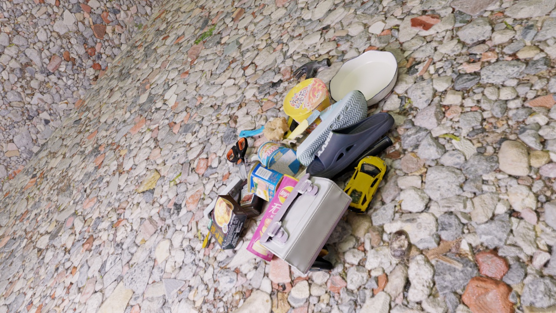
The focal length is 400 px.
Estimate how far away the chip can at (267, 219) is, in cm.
99.1
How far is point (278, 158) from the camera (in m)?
1.083
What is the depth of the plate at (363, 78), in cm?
114.4
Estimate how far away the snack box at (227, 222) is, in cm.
109.9
